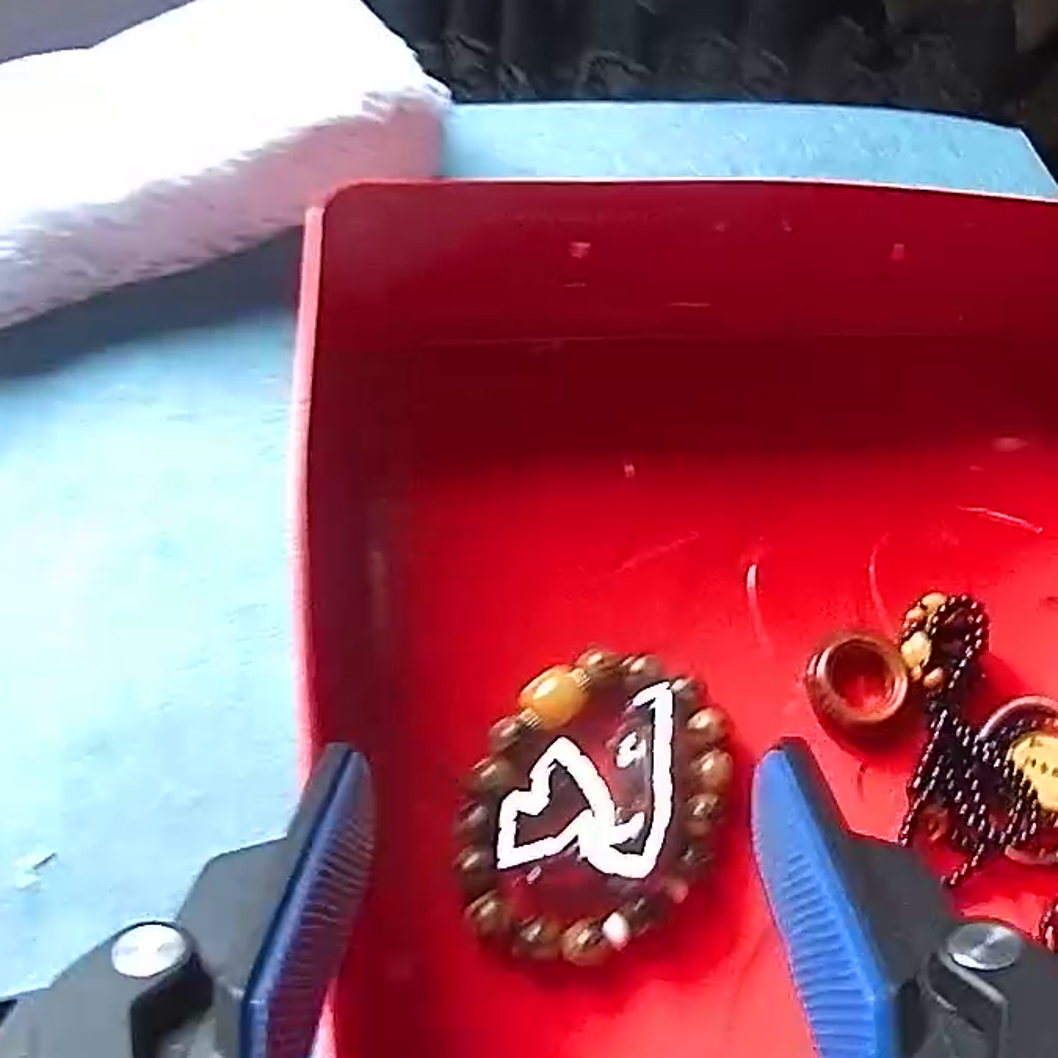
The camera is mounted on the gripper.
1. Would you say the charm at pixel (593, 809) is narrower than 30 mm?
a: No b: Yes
a
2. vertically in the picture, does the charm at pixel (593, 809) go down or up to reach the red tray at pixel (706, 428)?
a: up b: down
a
